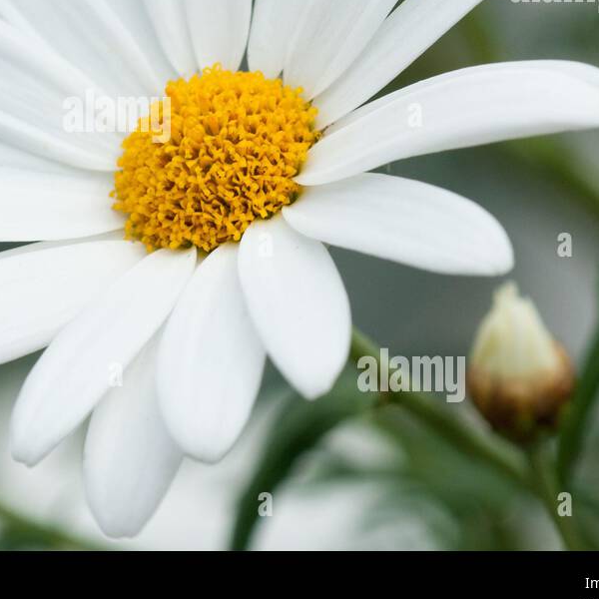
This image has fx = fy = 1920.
Taking its longest dimension, the unopened flower bud measures about 1 cm.
The range from the camera to the unopened flower bud is 13 cm.
The white daisy flower at (228, 129) appears at a camera distance of 13 cm.
The distance between the lens and the yellow disc floret at (212, 160) is 13 cm.
